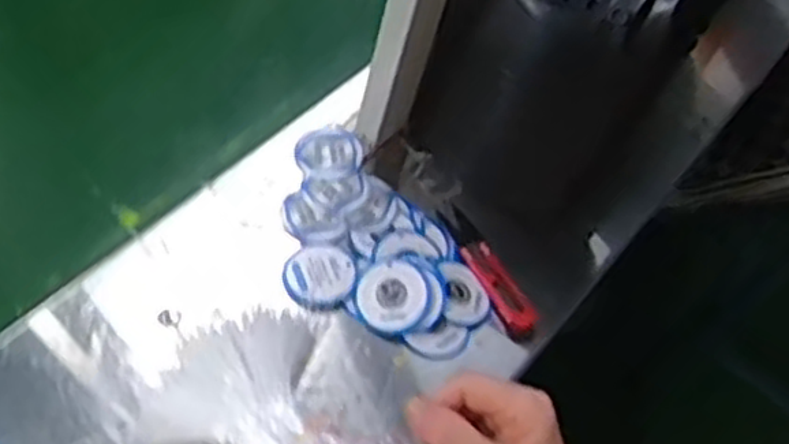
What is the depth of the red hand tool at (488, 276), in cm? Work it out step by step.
Opposite edges: (447, 203), (531, 339)
Physical size across the view ≈ 10.8 cm
Size in the image = sqrt((531 - 447)^2 + (339 - 203)^2) = 160 px
Focal length ≈ 900 px
Depth = focal length * physical size / size in the image = 900 * 10.8 / 160 = 60.8 cm
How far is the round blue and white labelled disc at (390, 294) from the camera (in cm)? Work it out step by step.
Opposite edges: (355, 288), (439, 288)
Physical size across the view ≈ 5.3 cm
Size in the image = 439 - 355 = 84 px
Depth = focal length * physical size / size in the image = 900 * 5.3 / 84 = 56.8 cm
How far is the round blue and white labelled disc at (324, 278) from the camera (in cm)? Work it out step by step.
Opposite edges: (282, 278), (357, 278)
Physical size across the view ≈ 4.8 cm
Size in the image = 357 - 282 = 75 px
Depth = focal length * physical size / size in the image = 900 * 4.8 / 75 = 57.6 cm
